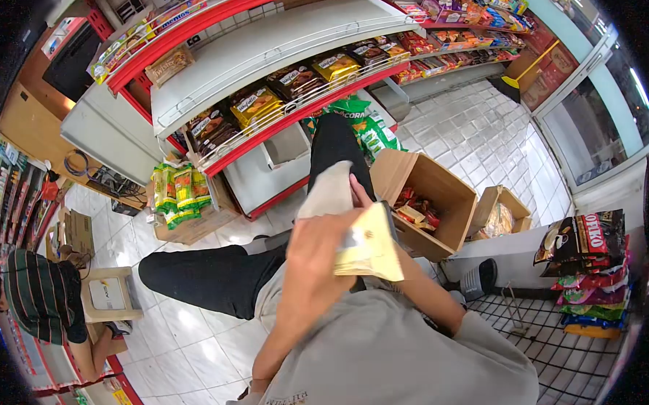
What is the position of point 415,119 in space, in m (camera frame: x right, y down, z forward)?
(0.646, -0.586, 1.415)

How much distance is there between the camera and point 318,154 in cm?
69.4

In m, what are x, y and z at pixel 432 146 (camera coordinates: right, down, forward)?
(0.731, -0.378, 1.355)

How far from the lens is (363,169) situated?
2.202 feet

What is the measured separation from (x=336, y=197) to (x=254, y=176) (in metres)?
0.753

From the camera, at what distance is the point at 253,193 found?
3.348 ft

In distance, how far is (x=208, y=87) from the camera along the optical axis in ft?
1.341

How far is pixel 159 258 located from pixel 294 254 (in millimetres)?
582

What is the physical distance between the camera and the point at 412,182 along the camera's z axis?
3.291ft

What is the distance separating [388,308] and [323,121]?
24.92 inches

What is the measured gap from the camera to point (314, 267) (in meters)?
0.226

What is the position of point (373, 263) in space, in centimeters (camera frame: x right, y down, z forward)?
(4.9, 6.1, 21.5)

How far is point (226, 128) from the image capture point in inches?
22.62

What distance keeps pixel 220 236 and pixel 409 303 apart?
1.057 metres

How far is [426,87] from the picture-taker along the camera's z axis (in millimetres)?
1384

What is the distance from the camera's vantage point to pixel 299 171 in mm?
1014

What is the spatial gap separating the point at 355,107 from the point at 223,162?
1.800ft
